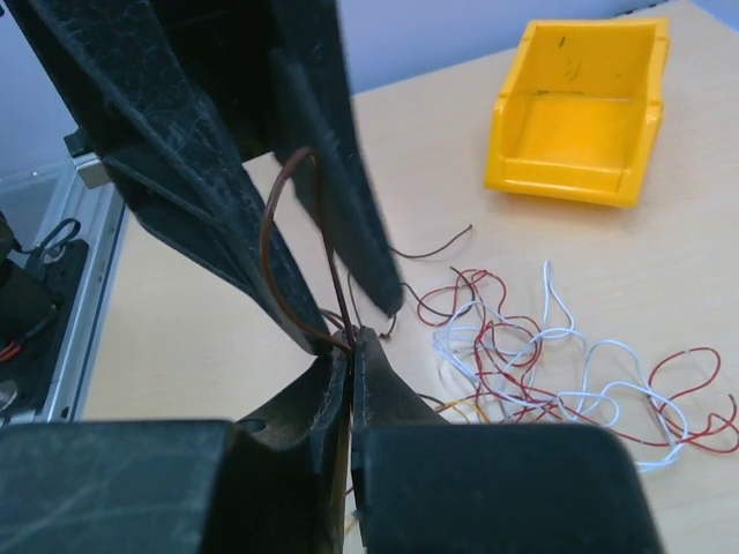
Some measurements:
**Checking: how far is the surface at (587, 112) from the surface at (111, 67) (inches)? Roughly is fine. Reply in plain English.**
The actual distance between the surface at (587, 112) and the surface at (111, 67) is close to 18 in.

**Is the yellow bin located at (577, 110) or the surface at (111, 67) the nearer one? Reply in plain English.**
Looking at the yellow bin located at (577, 110) and the surface at (111, 67), the camera sits closer to the surface at (111, 67).

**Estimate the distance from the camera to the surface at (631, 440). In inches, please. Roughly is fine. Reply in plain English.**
The z-distance from the camera to the surface at (631, 440) is 11 in.

